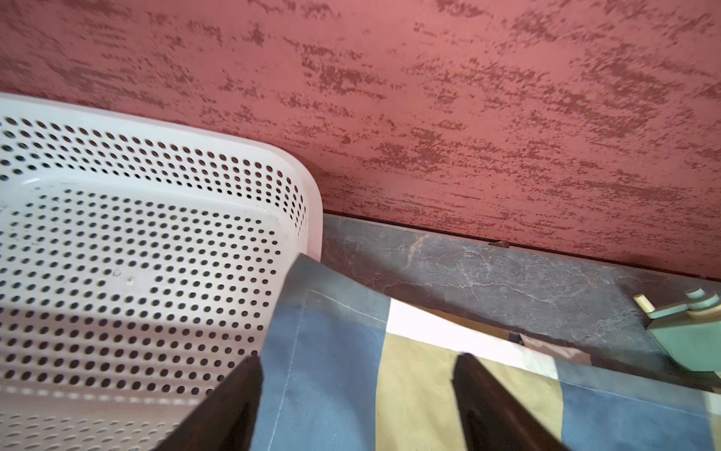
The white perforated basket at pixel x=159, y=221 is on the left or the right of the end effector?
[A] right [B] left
B
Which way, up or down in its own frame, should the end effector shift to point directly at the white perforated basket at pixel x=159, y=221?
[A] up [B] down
B
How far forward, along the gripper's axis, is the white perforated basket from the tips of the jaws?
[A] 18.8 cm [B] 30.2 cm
A
